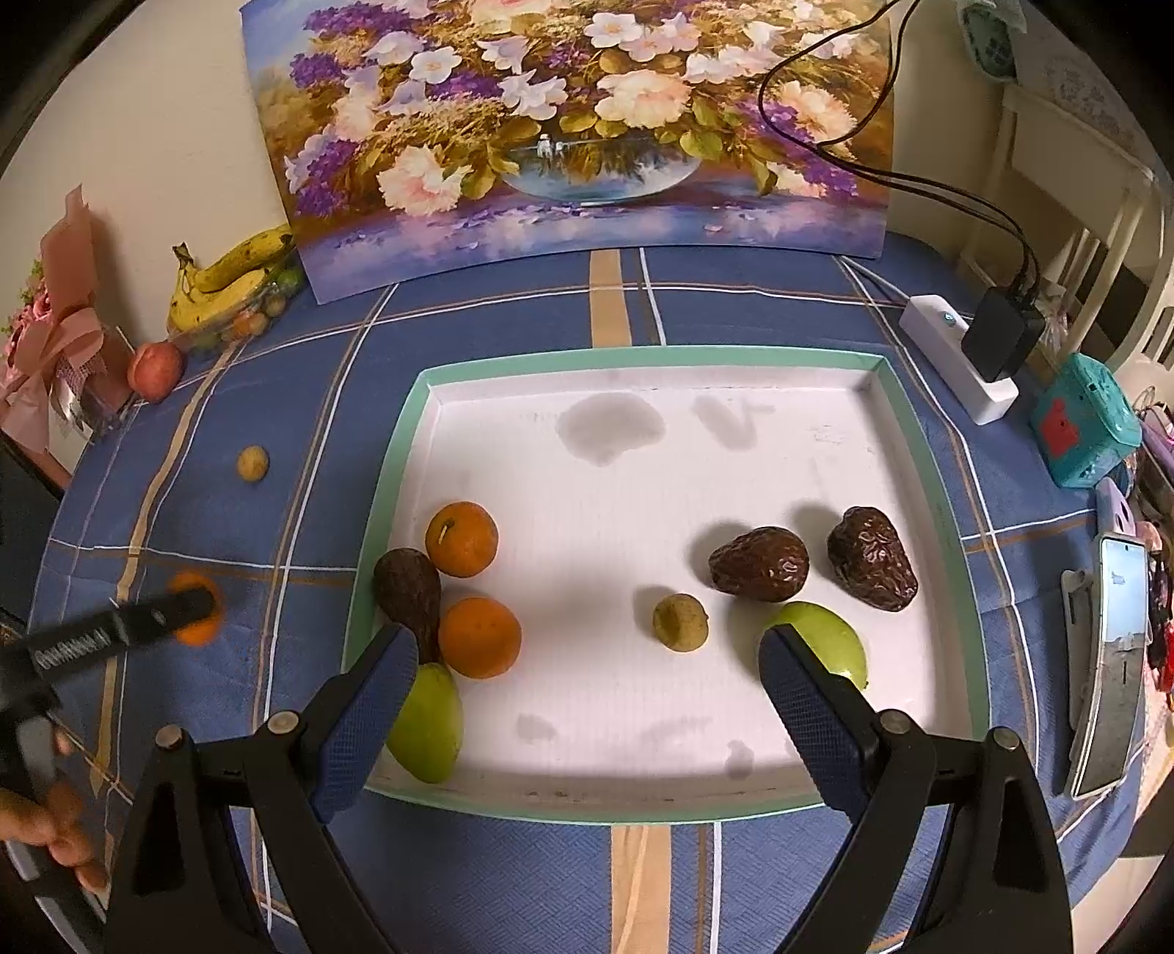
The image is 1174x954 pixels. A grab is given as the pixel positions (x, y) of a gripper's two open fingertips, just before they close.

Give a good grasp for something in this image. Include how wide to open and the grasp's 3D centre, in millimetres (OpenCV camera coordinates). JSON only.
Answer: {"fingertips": [[631, 608], [727, 646]], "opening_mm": 46, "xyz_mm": [41, 54, 189]}

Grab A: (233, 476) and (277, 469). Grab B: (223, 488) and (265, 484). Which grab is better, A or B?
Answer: A

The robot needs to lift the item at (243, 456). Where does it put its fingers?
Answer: [[238, 492], [275, 443]]

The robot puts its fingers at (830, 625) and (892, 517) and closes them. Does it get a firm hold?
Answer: Yes

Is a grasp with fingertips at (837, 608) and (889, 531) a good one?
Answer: Yes

